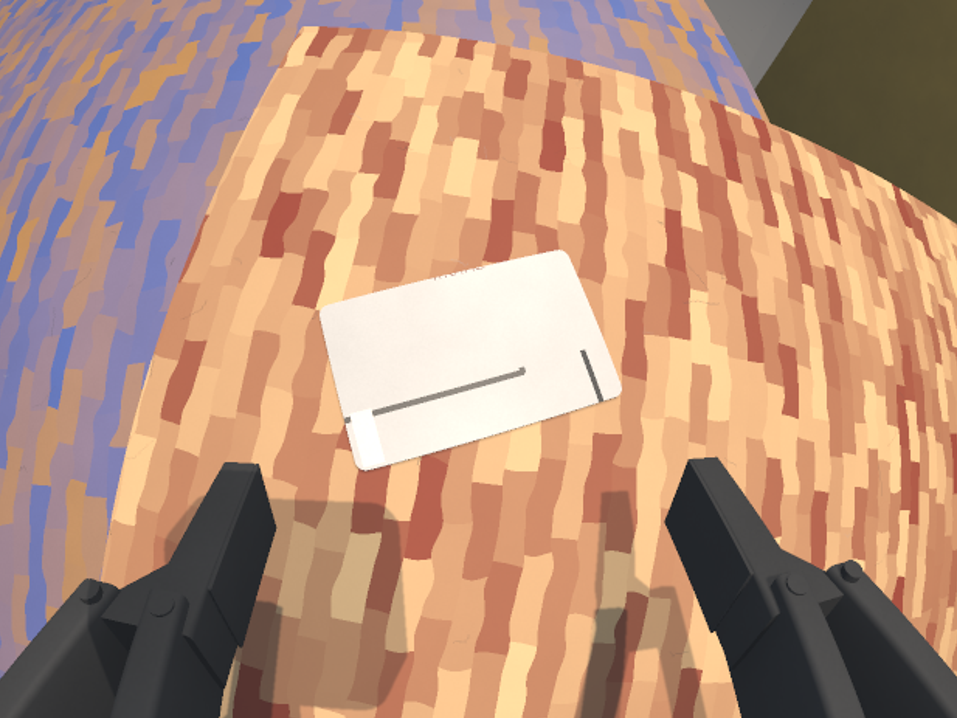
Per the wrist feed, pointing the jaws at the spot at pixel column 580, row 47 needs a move up.
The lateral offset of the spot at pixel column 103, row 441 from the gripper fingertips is 12 cm left.
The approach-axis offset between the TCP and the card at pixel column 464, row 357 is 6 cm.
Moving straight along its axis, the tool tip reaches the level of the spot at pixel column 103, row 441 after 3 cm.
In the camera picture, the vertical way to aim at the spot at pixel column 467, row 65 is up.
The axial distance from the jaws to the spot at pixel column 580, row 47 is 18 cm.
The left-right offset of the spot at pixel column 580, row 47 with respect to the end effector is 6 cm right.
